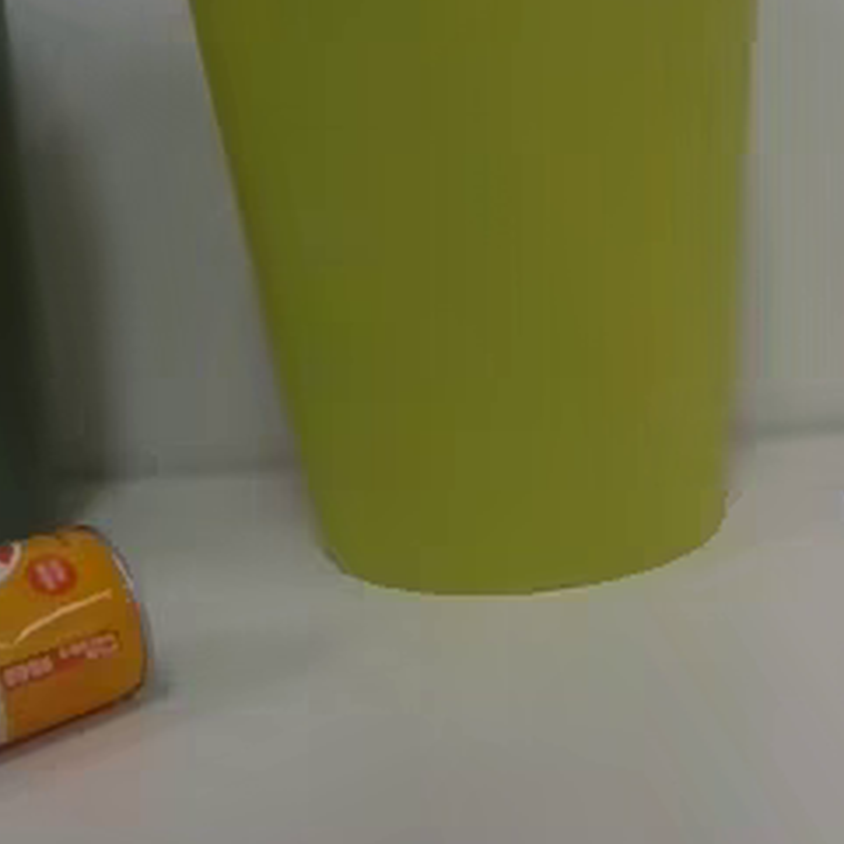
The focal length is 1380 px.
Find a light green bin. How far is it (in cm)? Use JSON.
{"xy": [492, 169], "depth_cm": 40.8}
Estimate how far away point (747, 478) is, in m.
0.579
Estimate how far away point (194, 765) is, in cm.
37.1
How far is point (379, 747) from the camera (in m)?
0.373
